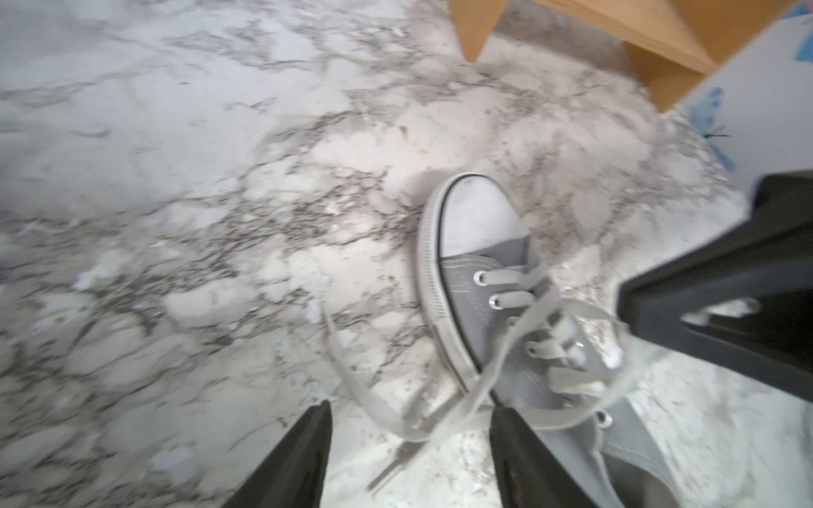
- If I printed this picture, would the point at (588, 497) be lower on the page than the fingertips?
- yes
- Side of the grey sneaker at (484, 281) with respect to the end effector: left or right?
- right
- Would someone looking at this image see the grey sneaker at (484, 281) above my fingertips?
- yes
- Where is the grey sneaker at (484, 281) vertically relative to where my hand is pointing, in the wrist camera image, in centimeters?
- up 0.1cm
